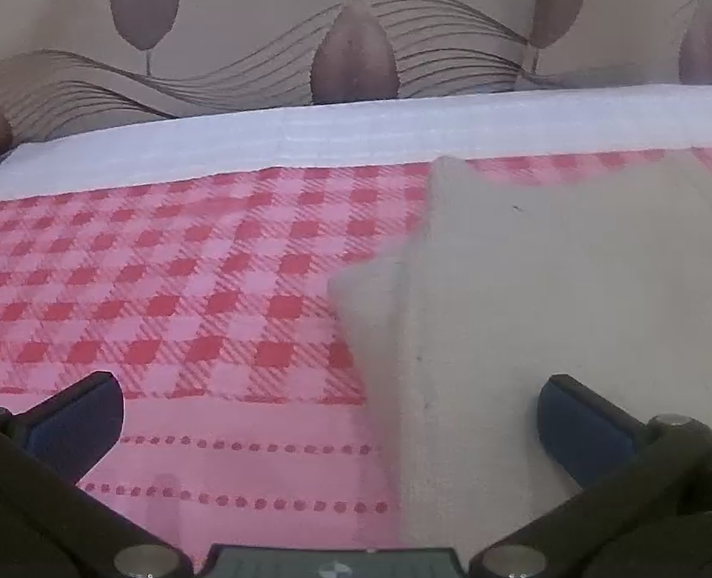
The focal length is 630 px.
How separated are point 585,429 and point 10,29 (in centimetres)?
41.6

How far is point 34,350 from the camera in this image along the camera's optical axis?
0.747ft

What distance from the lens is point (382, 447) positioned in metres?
0.18

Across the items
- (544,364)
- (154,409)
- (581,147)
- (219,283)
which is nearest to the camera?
(544,364)

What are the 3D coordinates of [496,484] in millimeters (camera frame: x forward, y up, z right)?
(124, -41, 29)

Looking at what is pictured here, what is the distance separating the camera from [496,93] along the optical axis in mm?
370

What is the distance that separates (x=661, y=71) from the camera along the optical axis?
355 millimetres

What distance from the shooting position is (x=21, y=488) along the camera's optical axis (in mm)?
73

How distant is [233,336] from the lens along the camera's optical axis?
223 millimetres

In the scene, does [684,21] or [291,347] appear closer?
[291,347]

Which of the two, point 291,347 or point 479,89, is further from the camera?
point 479,89

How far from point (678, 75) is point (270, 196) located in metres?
0.28

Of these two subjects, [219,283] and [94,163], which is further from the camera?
[94,163]

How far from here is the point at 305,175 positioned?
0.32 metres

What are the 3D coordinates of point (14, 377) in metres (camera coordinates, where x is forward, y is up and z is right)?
(0.215, -0.037, -0.131)

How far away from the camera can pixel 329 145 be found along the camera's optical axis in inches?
13.54

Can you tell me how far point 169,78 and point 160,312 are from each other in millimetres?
227

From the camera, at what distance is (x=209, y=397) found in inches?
7.89

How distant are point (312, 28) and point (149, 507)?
308 millimetres

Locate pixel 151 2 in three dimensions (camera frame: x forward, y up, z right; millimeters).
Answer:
(364, 186, -135)

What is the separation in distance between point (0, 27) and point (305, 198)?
0.26m

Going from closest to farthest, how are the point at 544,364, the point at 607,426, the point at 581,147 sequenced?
1. the point at 607,426
2. the point at 544,364
3. the point at 581,147

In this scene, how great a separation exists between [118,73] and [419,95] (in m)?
0.21
